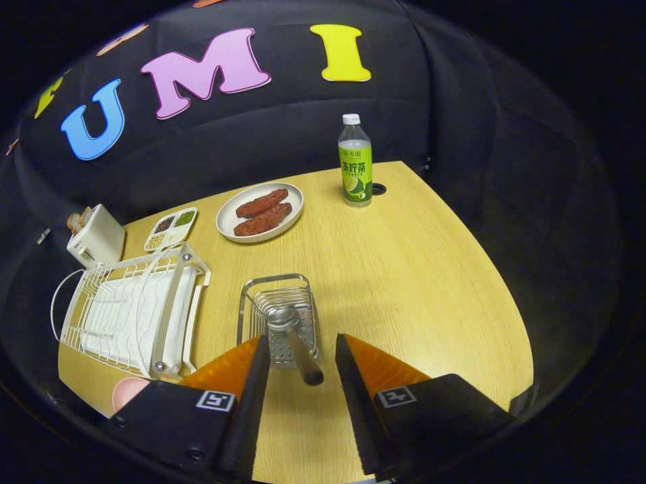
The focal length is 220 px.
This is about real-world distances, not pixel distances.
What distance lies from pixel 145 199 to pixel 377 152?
0.837 m

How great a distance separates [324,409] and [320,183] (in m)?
0.539

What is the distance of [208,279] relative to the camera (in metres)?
0.350

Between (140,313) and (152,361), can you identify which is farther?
(140,313)

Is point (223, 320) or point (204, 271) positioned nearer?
point (223, 320)

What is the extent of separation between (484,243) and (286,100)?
0.877 meters

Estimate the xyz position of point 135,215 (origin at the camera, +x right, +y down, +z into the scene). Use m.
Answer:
(-0.697, -0.127, 0.604)

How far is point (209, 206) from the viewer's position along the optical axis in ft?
1.810

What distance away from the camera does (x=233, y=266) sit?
36.9 centimetres

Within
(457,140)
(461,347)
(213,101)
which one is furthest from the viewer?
(457,140)

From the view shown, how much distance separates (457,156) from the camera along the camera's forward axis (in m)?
0.644

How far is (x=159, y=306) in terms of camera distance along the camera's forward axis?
0.301 metres

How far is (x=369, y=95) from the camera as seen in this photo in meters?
0.536

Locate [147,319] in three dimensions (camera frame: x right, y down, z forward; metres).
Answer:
(-0.314, 0.159, 0.279)

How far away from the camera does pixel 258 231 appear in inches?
16.04

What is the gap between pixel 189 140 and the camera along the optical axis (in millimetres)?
503

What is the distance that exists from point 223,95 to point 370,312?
0.690m
